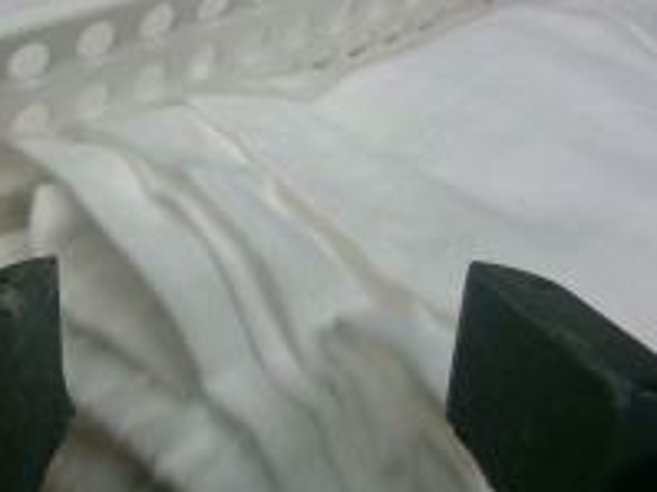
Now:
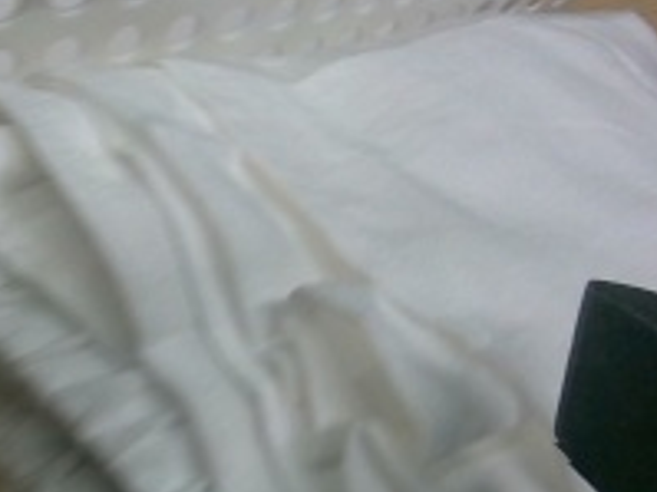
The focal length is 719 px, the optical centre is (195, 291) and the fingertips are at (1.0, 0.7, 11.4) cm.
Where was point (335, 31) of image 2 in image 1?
[350, 39]
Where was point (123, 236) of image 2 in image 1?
[175, 275]
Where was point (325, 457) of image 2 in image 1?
[388, 467]
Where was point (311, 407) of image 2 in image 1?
[370, 421]
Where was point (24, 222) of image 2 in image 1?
[78, 271]
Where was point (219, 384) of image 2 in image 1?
[282, 407]
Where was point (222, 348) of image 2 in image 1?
[279, 373]
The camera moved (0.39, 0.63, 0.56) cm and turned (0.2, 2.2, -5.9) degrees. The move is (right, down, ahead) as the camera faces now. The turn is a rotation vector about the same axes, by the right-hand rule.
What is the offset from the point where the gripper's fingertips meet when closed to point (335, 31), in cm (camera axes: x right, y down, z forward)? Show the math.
In image 1: (350, 39)
Lens distortion: small
Corrected for the turn = (350, 39) rotated by (-0.2, -2.2, 5.9) degrees = (346, 60)
Shift in y = 60 − 31 = 29 px
Pixels from centre = 60 − 291 = -231 px
Depth = (focal length × move down − pixels from centre × move ahead) ÷ shift = (719 × 0.63 − (-231) × 0.56) ÷ 29 = (452.97 − (-129.36)) ÷ 29 = 582.33 ÷ 29 = 20.1 cm
Right of the camera = (x − centre x) × depth ÷ focal length = (335 − 195) × 20.1 ÷ 719 = 3.9 cm
Down from the camera = (y − centre y) × depth ÷ focal length = (31 − 291) × 20.1 ÷ 719 = -7.3 cm
Offset = (right, down, depth) − fingertips = (3.9, -7.3, 20.1) − (1.0, 0.7, 11.4) = (2.9, -8.0, 8.7) cm
If I closed now, would that point be between the fingertips? no
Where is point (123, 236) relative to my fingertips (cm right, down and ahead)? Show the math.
In image 1: (175, 275)
Lens distortion: small
Corrected for the turn = (175, 275) rotated by (-0.2, -2.2, 5.9) degrees = (149, 274)
Shift in y = 274 − 236 = 38 px
Pixels from centre = 274 − 291 = -17 px
Depth = (focal length × move down − pixels from centre × move ahead) ÷ shift = (719 × 0.63 − (-17) × 0.56) ÷ 38 = (452.97 − (-9.52)) ÷ 38 = 462.49 ÷ 38 = 12.2 cm
Right of the camera = (x − centre x) × depth ÷ focal length = (123 − 195) × 12.2 ÷ 719 = -1.2 cm
Down from the camera = (y − centre y) × depth ÷ focal length = (236 − 291) × 12.2 ÷ 719 = -0.9 cm
Offset = (right, down, depth) − fingertips = (-1.2, -0.9, 12.2) − (1.0, 0.7, 11.4) = (-2.2, -1.6, 0.8) cm
If I closed now, would that point be between the fingertips? maybe
